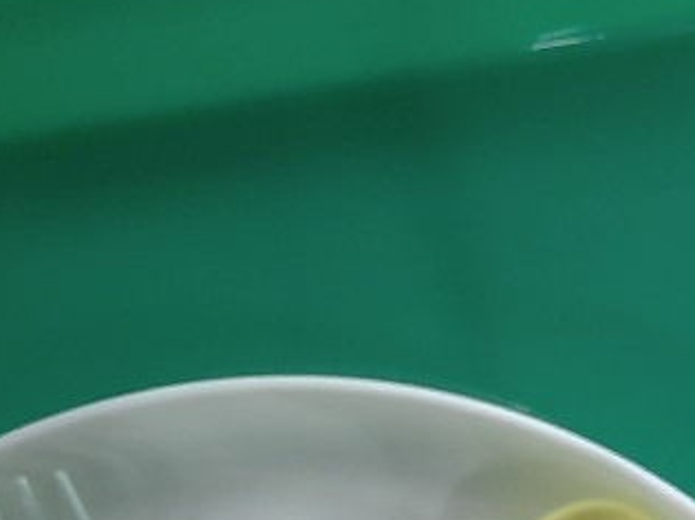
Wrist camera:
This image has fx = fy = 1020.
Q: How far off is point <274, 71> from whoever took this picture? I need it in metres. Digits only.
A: 0.149
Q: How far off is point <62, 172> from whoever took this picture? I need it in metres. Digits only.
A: 0.154
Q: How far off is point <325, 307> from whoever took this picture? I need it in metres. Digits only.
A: 0.152
